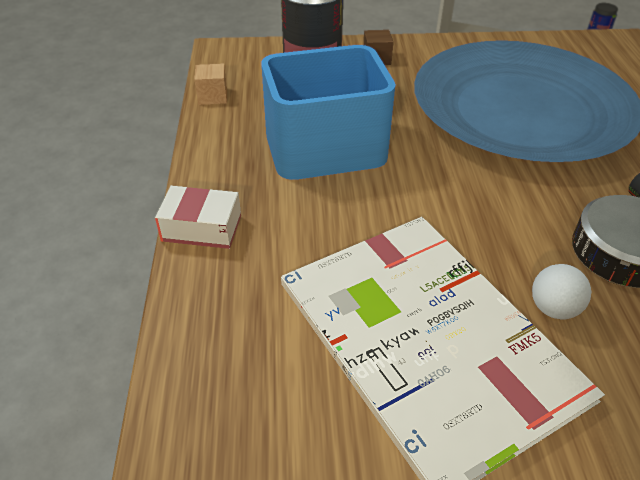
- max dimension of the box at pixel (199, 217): 7.0 centimetres
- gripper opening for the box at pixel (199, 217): 4.9 centimetres
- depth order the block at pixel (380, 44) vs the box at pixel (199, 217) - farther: the block
